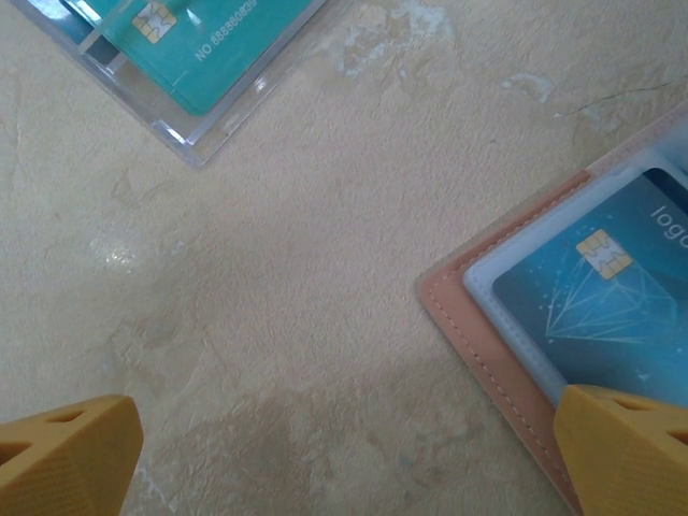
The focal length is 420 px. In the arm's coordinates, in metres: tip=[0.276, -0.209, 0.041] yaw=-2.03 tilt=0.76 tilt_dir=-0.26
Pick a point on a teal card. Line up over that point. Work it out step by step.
Teal card: at (195, 45)
Spot straight below the gripper: (360, 402)
Gap right in the picture ≈ -0.049 m
Gap up in the picture ≈ 0.108 m
Picture right, in the arm's axes = (cos(yaw), sin(yaw)) = (cos(-2.03), sin(-2.03)) = (-0.443, -0.896)
Picture up, in the arm's axes = (-sin(yaw), cos(yaw)) = (0.896, -0.443)
Move = gap right × picture right + gap up × picture up = -0.049 × (-0.443, -0.896) + 0.108 × (0.896, -0.443) = (0.118, -0.004) m
New position = tip + move = (0.276, -0.209) + (0.118, -0.004) = (0.394, -0.213) m
Distance to move = √(0.118² + (-0.004)²) = 0.118 m
Lined up before moving (within 0.02 m)? 0.118 ≥ 0.02, so no
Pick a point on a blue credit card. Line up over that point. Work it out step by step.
Blue credit card: at (598, 296)
Spot straight below the gripper: (360, 402)
Gap right in the picture ≈ 0.060 m
Gap up in the picture ≈ 0.027 m
Picture right, in the arm's axes = (cos(yaw), sin(yaw)) = (cos(-2.03), sin(-2.03)) = (-0.443, -0.896)
Picture up, in the arm's axes = (-sin(yaw), cos(yaw)) = (0.896, -0.443)
Move = gap right × picture right + gap up × picture up = 0.060 × (-0.443, -0.896) + 0.027 × (0.896, -0.443) = (-0.002, -0.066) m
New position = tip + move = (0.276, -0.209) + (-0.002, -0.066) = (0.274, -0.275) m
Distance to move = √((-0.002)² + (-0.066)²) = 0.066 m
Lined up before moving (within 0.02 m)? 0.066 ≥ 0.02, so no
